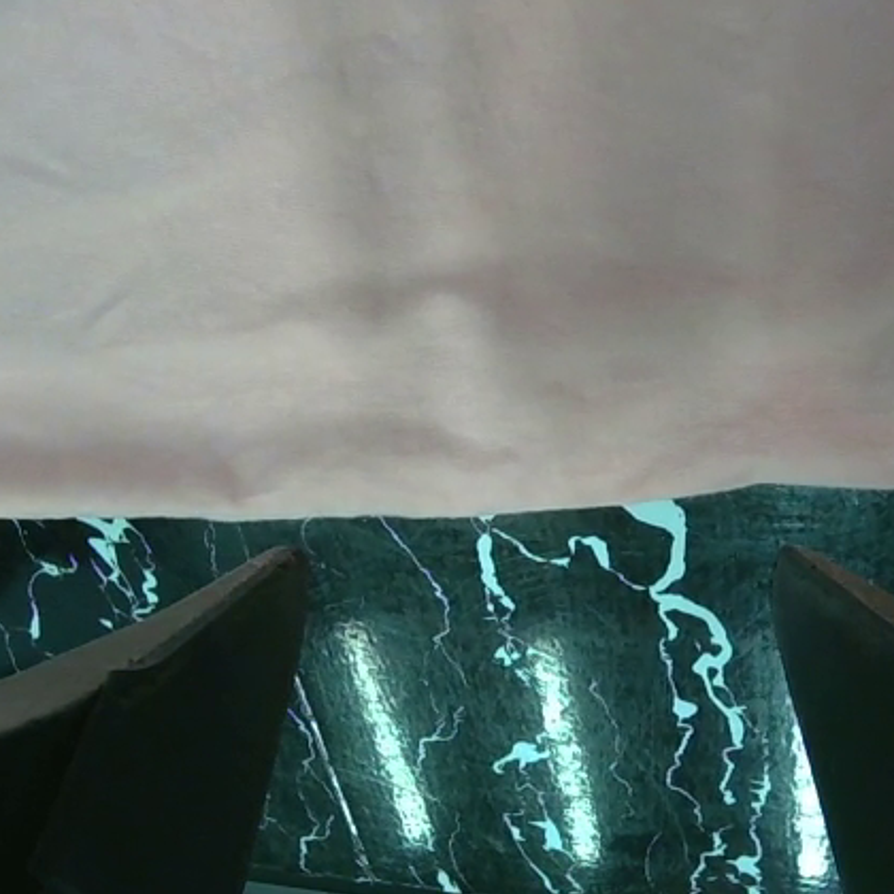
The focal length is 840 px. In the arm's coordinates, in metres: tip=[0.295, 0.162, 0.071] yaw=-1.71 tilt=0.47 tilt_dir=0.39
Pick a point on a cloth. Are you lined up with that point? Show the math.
Cloth: at (247, 228)
Spot straight below the gripper: (603, 430)
Error right in the picture ≈ -0.086 m
Error up in the picture ≈ 0.045 m
Picture right, in the arm's axes = (cos(yaw), sin(yaw)) = (cos(-1.71), sin(-1.71)) = (-0.139, -0.990)
Picture up, in the arm's axes = (-sin(yaw), cos(yaw)) = (0.990, -0.139)
Move = error right · picture right + error up · picture up = -0.086 · (-0.139, -0.990) + 0.045 · (0.990, -0.139) = (0.057, 0.079) m
Goal = tip + move = (0.295, 0.162) + (0.057, 0.079) = (0.352, 0.241) m
Distance to move = √(0.057² + 0.079²) = 0.097 m
Lined up (within 0.02 m)? 0.097 ≥ 0.02, so no
